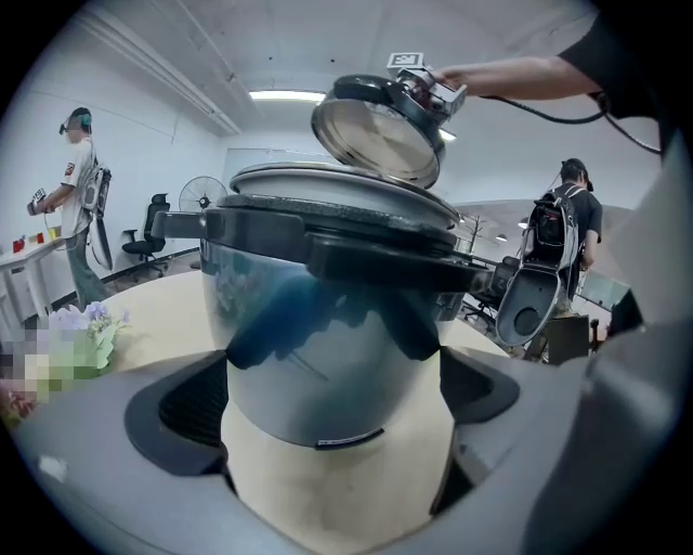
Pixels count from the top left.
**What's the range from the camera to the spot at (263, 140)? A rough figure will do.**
Around 2.9 m.

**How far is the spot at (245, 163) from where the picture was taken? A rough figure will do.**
Depth: 3.0 m.

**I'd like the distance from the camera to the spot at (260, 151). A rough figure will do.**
It's about 2.9 m away.

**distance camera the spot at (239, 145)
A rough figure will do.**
It's 2.8 m away.

